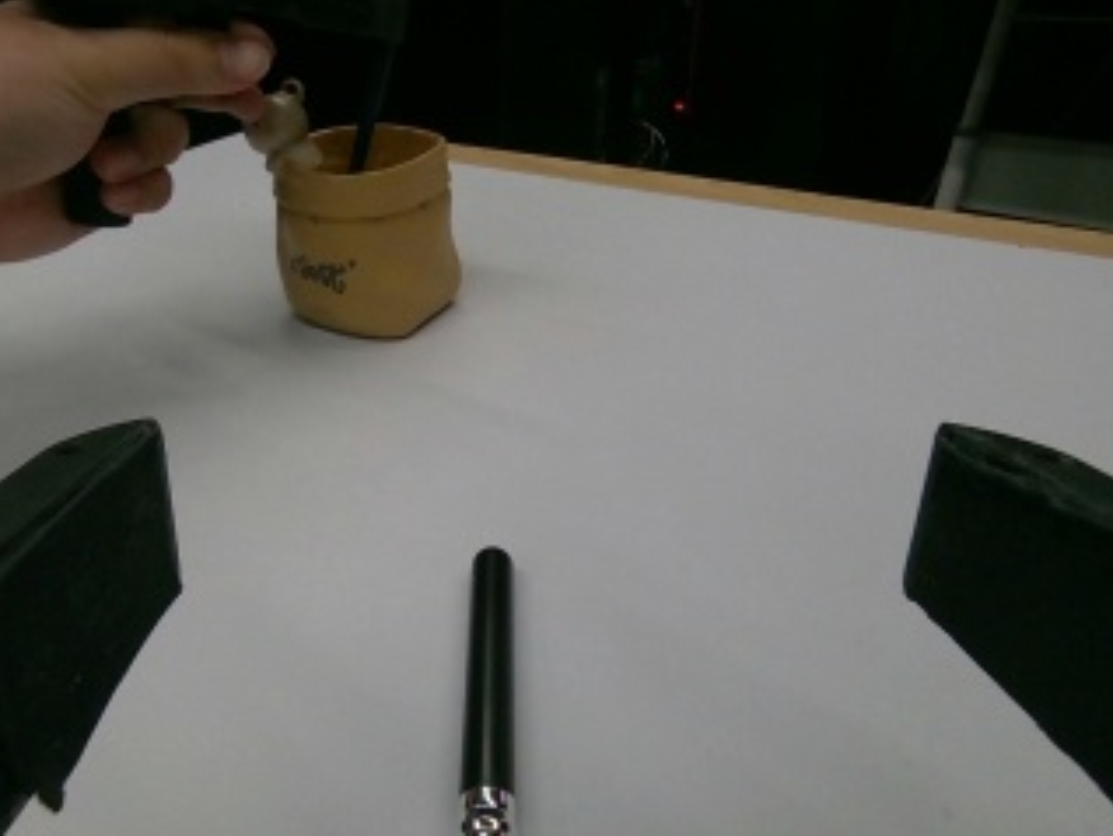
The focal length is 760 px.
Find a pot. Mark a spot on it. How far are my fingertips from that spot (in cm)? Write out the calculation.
Where the fingertips would meet: pixel (530, 460), depth ≈ 11.2 cm
Pot: pixel (365, 236), depth ≈ 31.4 cm
Ahead = object depth - fingertip depth = 31.4 - 11.2 = 20.2 cm
Right of the fingertips ≈ -5.2 cm
Down from the fingertips ≈ -8.1 cm
Straight-line distance = sqrt(ahead^2 + right^2 + down^2) = sqrt(20.2^2 + (-5.2)^2 + (-8.1)^2) = 22.4 cm
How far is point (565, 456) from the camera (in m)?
0.27
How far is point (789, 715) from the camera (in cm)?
17.7
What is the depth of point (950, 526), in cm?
8.7
